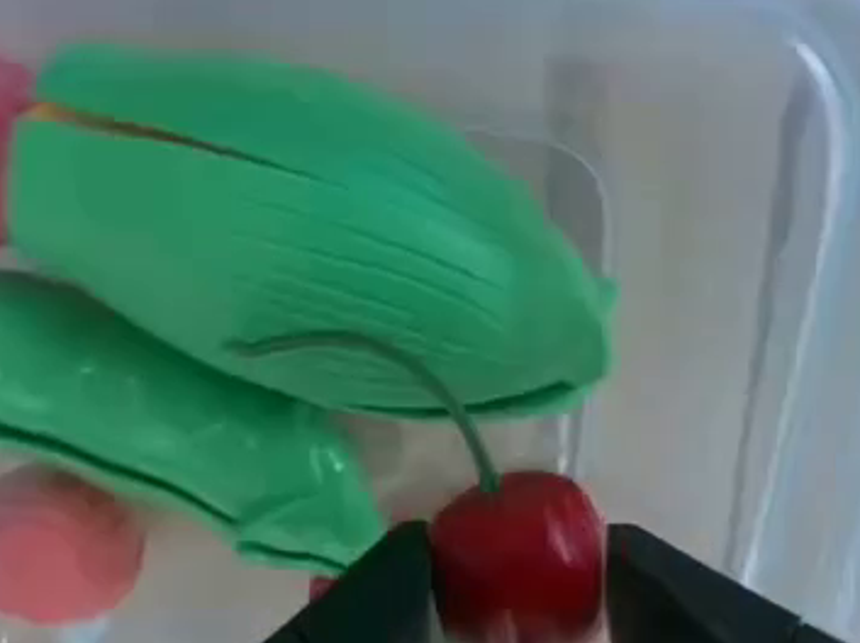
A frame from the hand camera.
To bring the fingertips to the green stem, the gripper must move 32 millimeters left, 25 millimeters up and 24 millimeters forward.
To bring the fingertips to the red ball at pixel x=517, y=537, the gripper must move 4 millimeters left, 6 millimeters up and 4 millimeters back.
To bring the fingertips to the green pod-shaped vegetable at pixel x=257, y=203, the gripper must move 40 millimeters left, 46 millimeters up and 22 millimeters forward.
